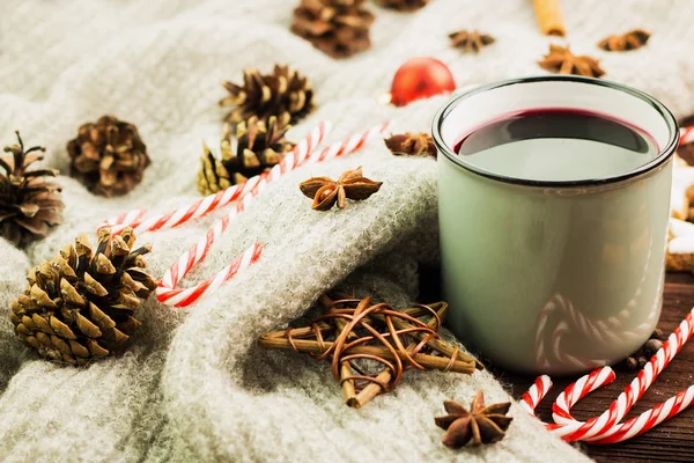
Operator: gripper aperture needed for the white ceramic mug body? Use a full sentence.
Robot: The estimated width of the white ceramic mug body is 0.076 m.
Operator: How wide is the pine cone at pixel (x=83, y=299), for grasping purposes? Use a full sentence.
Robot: The breadth of the pine cone at pixel (x=83, y=299) is about 0.040 m.
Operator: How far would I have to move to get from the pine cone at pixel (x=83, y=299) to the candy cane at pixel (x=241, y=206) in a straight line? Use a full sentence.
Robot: The 3D distance between the pine cone at pixel (x=83, y=299) and the candy cane at pixel (x=241, y=206) comes to 0.081 m.
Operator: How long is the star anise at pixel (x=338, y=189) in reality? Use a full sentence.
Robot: The maximum extent of the star anise at pixel (x=338, y=189) is roughly 0.029 m.
